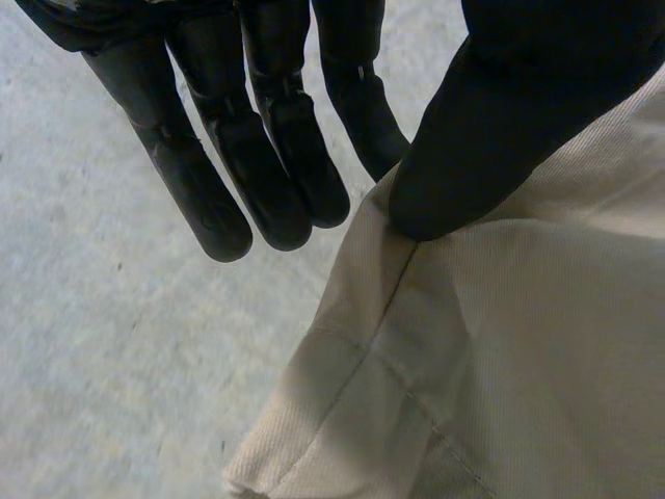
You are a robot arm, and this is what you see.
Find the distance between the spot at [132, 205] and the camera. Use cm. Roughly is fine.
approximately 47 cm
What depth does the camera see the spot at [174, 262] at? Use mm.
approximately 469 mm
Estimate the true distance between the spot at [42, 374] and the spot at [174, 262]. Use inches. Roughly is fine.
approximately 7 in
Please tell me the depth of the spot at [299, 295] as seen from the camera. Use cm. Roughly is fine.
approximately 51 cm
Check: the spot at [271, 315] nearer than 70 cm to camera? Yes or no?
yes
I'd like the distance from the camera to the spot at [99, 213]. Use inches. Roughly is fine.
approximately 18 in
